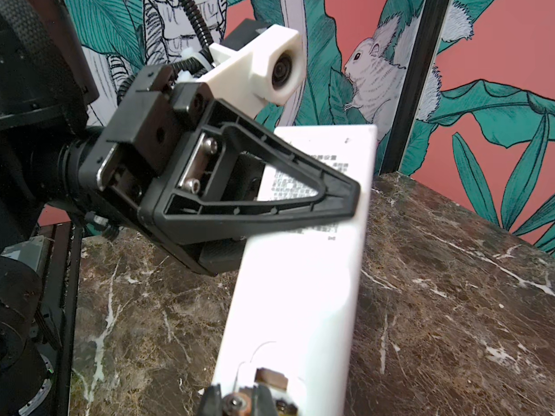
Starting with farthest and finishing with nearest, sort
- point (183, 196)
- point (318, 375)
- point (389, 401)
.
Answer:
point (389, 401)
point (183, 196)
point (318, 375)

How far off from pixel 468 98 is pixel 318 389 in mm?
705

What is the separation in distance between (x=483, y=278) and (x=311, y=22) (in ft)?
1.57

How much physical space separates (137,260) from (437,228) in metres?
0.52

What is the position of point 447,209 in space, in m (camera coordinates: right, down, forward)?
(0.323, 0.006, 0.639)

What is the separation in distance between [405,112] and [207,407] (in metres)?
0.79

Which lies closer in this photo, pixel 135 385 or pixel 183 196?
pixel 183 196

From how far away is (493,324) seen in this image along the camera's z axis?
1.352 feet

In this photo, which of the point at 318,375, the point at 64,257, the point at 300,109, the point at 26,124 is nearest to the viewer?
the point at 318,375

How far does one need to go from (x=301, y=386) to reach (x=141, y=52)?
0.51 metres

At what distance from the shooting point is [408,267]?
489 millimetres

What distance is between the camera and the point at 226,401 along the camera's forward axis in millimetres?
82

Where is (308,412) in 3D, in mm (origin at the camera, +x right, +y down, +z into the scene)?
(10, 64, 98)

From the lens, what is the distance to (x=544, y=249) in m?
0.58

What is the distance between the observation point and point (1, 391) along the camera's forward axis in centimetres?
21.9

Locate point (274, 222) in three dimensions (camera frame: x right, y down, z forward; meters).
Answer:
(-0.002, 0.006, 0.124)

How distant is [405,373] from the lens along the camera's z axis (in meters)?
0.34

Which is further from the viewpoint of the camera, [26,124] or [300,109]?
[300,109]

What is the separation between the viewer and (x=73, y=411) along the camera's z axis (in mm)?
260

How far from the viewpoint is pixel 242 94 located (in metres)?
0.19

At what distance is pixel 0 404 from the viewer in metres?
0.22
